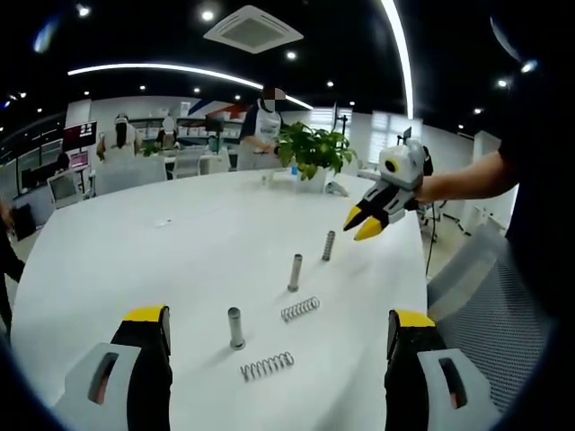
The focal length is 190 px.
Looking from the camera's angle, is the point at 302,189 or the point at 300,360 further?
the point at 302,189

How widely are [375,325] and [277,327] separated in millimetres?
131

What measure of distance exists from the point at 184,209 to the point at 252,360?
50.1 centimetres

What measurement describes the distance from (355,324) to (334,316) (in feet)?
0.100

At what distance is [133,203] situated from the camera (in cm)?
54.8

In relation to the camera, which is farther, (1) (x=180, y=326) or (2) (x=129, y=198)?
(2) (x=129, y=198)

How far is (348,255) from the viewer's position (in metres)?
0.376

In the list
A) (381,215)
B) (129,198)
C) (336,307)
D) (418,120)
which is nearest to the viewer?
(336,307)

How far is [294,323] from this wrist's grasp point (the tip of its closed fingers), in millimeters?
115

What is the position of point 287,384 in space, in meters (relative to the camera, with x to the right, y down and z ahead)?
(0.003, 0.155, 0.132)

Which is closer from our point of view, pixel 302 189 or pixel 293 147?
pixel 293 147

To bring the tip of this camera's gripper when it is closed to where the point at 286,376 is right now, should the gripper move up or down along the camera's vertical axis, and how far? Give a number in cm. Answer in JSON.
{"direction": "down", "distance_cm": 9.3}

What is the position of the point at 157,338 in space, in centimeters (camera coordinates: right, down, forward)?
(-5.7, 5.2, 6.0)

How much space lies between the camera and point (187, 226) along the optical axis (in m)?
0.428

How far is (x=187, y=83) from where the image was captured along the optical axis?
11.589ft

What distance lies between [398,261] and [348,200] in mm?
483

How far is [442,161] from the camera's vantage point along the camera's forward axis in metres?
3.293

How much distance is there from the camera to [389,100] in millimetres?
3451

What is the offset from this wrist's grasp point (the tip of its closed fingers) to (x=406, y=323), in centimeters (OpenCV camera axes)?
(6.4, -0.3, -3.8)

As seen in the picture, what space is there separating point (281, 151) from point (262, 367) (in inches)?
33.50

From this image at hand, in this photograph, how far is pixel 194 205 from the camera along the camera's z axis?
58.1 centimetres

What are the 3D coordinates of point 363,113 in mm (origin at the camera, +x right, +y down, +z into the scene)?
(2134, -2942, 4215)

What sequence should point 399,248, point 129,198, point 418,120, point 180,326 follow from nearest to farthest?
point 180,326 < point 399,248 < point 129,198 < point 418,120

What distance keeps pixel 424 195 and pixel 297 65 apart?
13.964ft

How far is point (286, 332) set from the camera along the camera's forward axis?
7.73 inches

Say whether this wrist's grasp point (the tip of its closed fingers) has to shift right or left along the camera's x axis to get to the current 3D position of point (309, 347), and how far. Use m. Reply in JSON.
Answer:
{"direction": "right", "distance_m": 0.024}

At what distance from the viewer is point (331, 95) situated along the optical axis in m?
4.094
